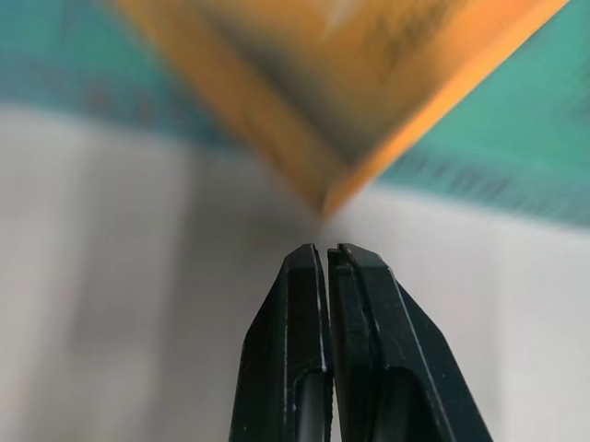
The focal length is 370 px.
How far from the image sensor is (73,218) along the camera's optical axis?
101mm

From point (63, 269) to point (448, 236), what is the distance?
0.364 ft

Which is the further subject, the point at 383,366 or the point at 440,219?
the point at 440,219

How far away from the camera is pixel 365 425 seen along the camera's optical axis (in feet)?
0.206

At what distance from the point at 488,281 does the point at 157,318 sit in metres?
0.096

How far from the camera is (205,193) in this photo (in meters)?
0.105

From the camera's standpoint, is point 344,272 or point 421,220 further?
point 421,220

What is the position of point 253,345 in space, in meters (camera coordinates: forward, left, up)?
(0.064, 0.006, -0.022)

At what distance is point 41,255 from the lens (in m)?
0.099

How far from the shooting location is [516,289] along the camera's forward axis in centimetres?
10.9

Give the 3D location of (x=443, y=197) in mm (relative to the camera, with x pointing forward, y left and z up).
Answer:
(108, -46, 7)

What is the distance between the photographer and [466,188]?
0.356 ft

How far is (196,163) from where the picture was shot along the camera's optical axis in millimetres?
106

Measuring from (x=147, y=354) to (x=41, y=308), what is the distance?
0.105 feet

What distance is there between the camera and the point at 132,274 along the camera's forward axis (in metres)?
0.099

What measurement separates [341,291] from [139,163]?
0.230ft

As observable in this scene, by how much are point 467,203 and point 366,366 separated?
7.0 cm

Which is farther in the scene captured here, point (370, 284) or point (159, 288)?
point (159, 288)

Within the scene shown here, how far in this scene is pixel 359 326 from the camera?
0.065 metres

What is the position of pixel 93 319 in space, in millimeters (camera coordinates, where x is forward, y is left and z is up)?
(98, 53, -27)

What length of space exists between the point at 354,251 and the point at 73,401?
0.081 m
